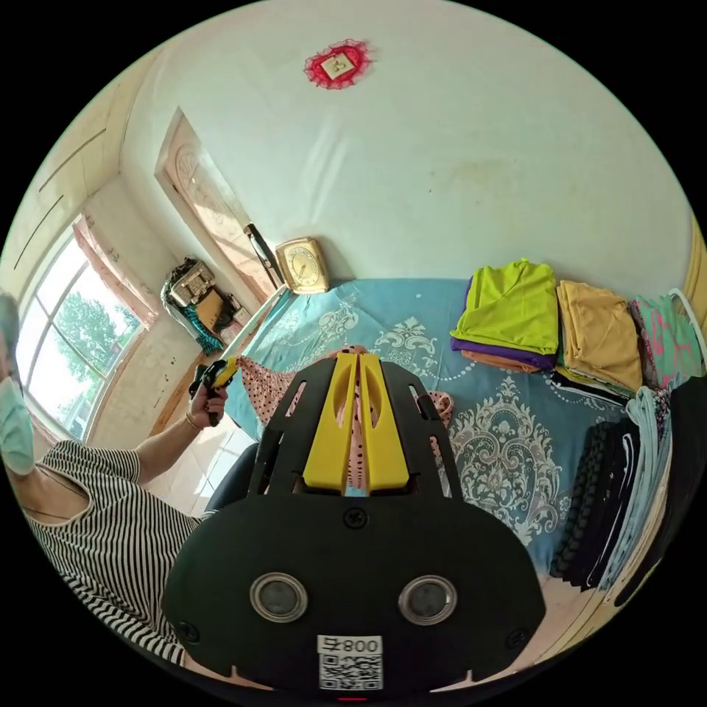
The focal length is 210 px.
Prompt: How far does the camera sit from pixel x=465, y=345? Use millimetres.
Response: around 578 mm

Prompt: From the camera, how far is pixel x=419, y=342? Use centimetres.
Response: around 74.2 cm

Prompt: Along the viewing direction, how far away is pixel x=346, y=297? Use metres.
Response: around 1.110 m

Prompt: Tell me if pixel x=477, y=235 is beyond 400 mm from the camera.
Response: yes

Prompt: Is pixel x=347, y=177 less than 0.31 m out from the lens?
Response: no

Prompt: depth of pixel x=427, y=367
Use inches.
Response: around 26.3 in

